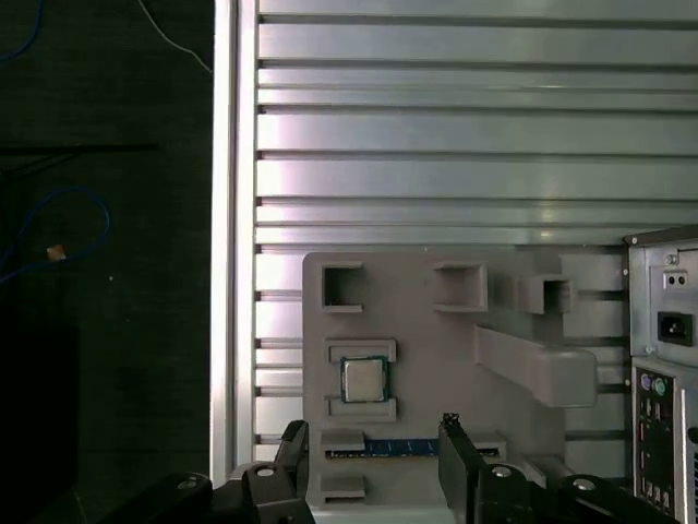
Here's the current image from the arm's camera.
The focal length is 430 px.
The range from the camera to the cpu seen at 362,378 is 0.34 m.
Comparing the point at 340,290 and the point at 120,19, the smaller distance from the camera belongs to the point at 340,290.
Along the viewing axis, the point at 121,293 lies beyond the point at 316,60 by 0.83 m.
